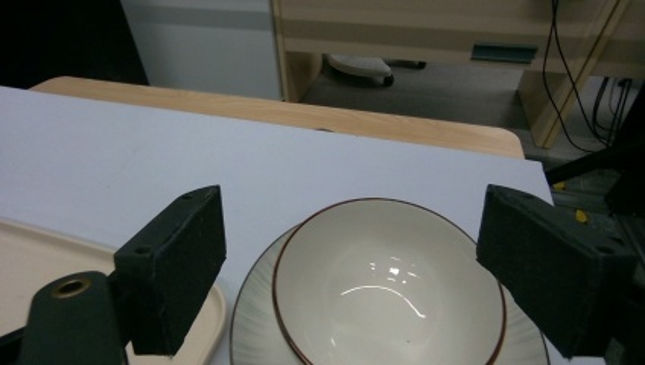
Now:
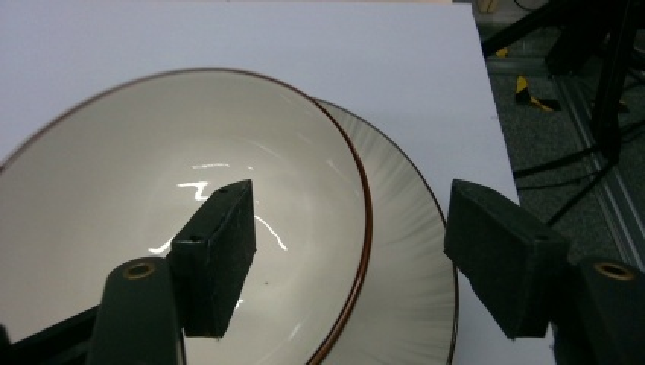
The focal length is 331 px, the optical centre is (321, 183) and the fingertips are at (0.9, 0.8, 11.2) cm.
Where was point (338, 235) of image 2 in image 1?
[466, 312]
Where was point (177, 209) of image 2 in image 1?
[348, 276]
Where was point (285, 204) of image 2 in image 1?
[420, 283]
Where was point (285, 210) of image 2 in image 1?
[419, 287]
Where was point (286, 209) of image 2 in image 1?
[420, 286]
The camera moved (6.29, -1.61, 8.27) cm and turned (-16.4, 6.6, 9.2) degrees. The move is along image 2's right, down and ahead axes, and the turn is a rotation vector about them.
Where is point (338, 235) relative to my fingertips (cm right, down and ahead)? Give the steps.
Match in image 1: (466, 312)
Lens distortion: small
Corrected for the turn = (466, 312) rotated by (16.4, -6.6, -9.2) degrees = (425, 189)
Parallax in x = 425 - 338 = 87 px
Pixels from centre = 425 - 321 = 104 px
Depth = (focal length * move right - pixels from centre * move ahead) / parallax = (331 * 6.29 - 104 * 8.27) / 87 = (2081.99 - 860.08) / 87 = 1221.91 / 87 = 14.0 cm
Right of the camera = (x - centre x) * depth / focal length = (338 - 321) * 14.0 / 331 = 0.7 cm
Down from the camera = (y - centre y) * depth / focal length = (235 - 183) * 14.0 / 331 = 2.2 cm
From the fingertips = (right, down, depth) - fingertips = (0.7, 2.2, 14.0) - (0.9, 0.8, 11.2) = (-0.2, 1.4, 2.8) cm
Is that point where the fingertips would close? no
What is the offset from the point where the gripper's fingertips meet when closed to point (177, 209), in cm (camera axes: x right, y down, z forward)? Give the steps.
Match in image 1: (348, 276)
Lens distortion: small
Corrected for the turn = (348, 276) rotated by (16.4, -6.6, -9.2) degrees = (316, 177)
Parallax in x = 316 - 177 = 139 px
Pixels from centre = 316 - 321 = -5 px
Depth = (focal length * move right - pixels from centre * move ahead) / parallax = (331 * 6.29 - (-5) * 8.27) / 139 = (2081.99 - (-41.35)) / 139 = 2123.34 / 139 = 15.3 cm
Right of the camera = (x - centre x) * depth / focal length = (177 - 321) * 15.3 / 331 = -6.7 cm
Down from the camera = (y - centre y) * depth / focal length = (209 - 183) * 15.3 / 331 = 1.2 cm
From the fingertips = (right, down, depth) - fingertips = (-6.7, 1.2, 15.3) - (0.9, 0.8, 11.2) = (-7.6, 0.4, 4.1) cm
Is that point where the fingertips would close? no
